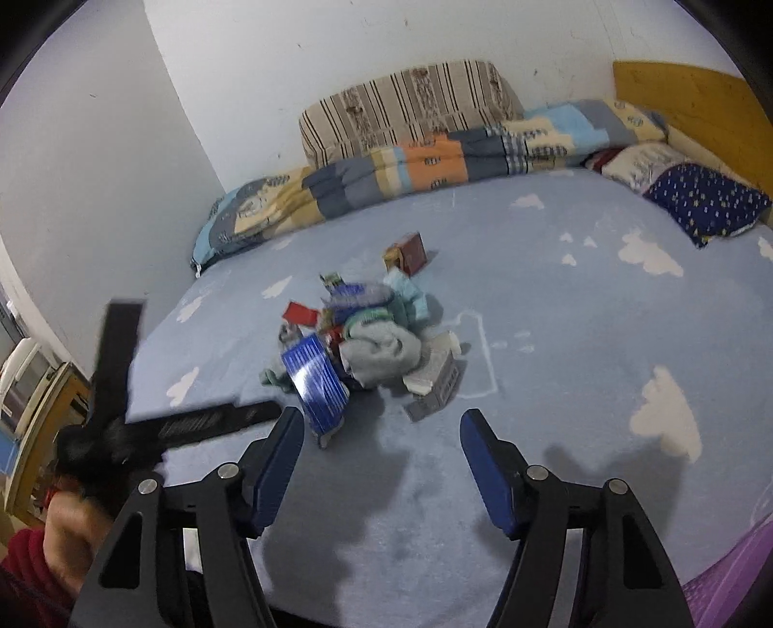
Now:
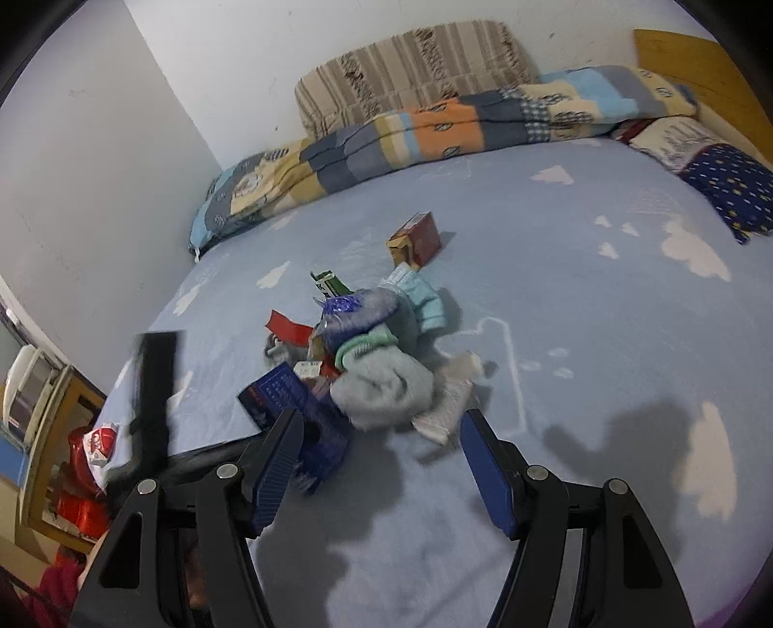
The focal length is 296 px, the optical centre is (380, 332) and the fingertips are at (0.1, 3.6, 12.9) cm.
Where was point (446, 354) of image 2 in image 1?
[431, 336]
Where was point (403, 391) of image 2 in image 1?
[399, 348]
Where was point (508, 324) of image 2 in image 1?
[482, 317]
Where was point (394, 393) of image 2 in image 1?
[392, 349]
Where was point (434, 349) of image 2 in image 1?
[420, 336]
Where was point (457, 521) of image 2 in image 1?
[444, 467]
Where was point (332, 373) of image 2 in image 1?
[338, 342]
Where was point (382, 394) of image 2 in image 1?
[382, 350]
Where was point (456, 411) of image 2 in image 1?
[438, 370]
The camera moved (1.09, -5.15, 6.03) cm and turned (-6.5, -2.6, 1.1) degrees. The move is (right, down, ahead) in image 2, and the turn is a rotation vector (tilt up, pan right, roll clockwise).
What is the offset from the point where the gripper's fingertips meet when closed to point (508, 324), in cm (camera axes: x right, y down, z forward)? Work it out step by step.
Match in image 1: (482, 317)
Lens distortion: small
Without the rotation = (482, 317) rotated by (6.5, 2.6, -1.1) degrees = (498, 280)
Disparity in y = 280 − 324 = -44 px
Pixels from centre = 280 − 332 = -52 px
Depth = (focal length × move down − pixels from centre × move ahead) / disparity = (296 × (-5.15) − (-52) × 6.03) / (-44) = (-1524.4 − (-313.56)) / (-44) = -1210.84 / (-44) = 27.5 cm
Right of the camera ≈ 12.8 cm
Down from the camera ≈ -0.8 cm
Offset = (right, down, depth) − fingertips = (12.8, -0.8, 27.5) − (0.1, 3.6, 12.9) = (12.7, -4.4, 14.6) cm
Is that point where the fingertips would close? no
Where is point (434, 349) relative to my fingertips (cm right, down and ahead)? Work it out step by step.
Match in image 1: (420, 336)
Lens distortion: small
Without the rotation = (420, 336) rotated by (6.5, 2.6, -1.1) degrees = (434, 301)
Disparity in y = 301 − 349 = -48 px
Pixels from centre = 301 − 332 = -31 px
Depth = (focal length × move down − pixels from centre × move ahead) / disparity = (296 × (-5.15) − (-31) × 6.03) / (-48) = (-1524.4 − (-186.93)) / (-48) = -1337.47 / (-48) = 27.9 cm
Right of the camera = (x − centre x) × depth / focal length = (434 − 380) × 27.9 / 296 = 5.1 cm
Down from the camera = (y − centre y) × depth / focal length = (349 − 332) × 27.9 / 296 = 1.6 cm
Offset = (right, down, depth) − fingertips = (5.1, 1.6, 27.9) − (0.1, 3.6, 12.9) = (5.0, -2.0, 15.0) cm
Is that point where the fingertips would close? no
